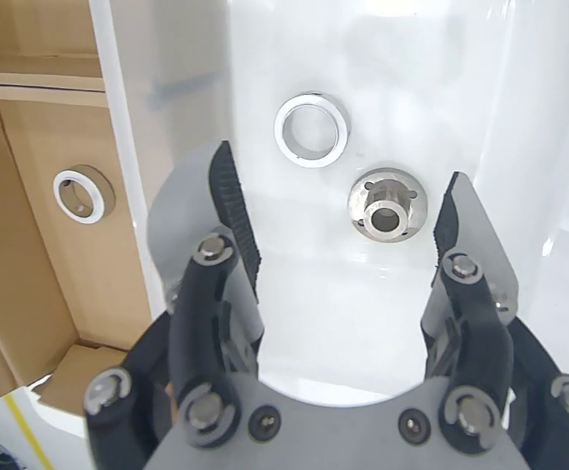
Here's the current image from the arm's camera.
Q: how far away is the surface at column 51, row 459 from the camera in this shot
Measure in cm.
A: about 276.1 cm
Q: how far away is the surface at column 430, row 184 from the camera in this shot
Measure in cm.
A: about 22.7 cm
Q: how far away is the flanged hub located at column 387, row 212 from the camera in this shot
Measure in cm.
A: about 22.4 cm
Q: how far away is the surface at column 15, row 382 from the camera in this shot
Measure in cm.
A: about 42.6 cm
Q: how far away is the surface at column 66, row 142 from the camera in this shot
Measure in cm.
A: about 30.6 cm
